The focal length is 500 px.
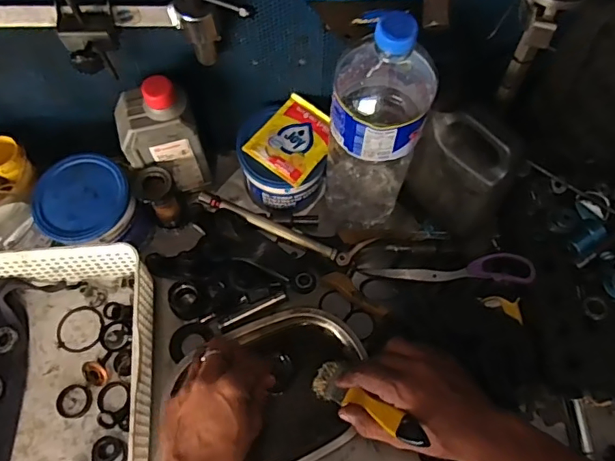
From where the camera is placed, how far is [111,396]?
1.802ft

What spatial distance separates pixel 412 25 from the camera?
0.362 m

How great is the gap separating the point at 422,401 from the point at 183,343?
28.2 centimetres

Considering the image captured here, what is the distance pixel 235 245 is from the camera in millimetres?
589

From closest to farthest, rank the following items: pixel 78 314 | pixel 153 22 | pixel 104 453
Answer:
pixel 153 22 → pixel 104 453 → pixel 78 314

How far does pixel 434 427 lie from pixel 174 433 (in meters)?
0.229

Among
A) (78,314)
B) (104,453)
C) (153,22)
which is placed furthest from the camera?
(78,314)

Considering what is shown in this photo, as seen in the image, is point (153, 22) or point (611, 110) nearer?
point (153, 22)

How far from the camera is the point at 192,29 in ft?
1.483

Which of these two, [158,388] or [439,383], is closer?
[439,383]

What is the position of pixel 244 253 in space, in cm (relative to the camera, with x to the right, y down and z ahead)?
(-7.3, 2.7, 58.4)

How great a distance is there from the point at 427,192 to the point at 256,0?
0.283m

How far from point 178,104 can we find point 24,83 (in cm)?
16.8

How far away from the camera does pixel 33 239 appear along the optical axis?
566 mm

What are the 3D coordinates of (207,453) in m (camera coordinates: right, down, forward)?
(-0.084, 0.189, 0.428)

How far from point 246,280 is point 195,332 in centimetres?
8.5

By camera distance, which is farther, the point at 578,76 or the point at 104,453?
the point at 104,453

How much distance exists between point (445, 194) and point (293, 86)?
0.702ft

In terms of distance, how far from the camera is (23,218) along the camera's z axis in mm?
545

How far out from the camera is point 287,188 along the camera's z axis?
1.859ft

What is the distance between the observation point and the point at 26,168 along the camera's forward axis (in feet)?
1.865

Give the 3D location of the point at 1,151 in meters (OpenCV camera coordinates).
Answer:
(-0.344, -0.089, 0.574)

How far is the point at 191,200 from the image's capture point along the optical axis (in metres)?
0.653
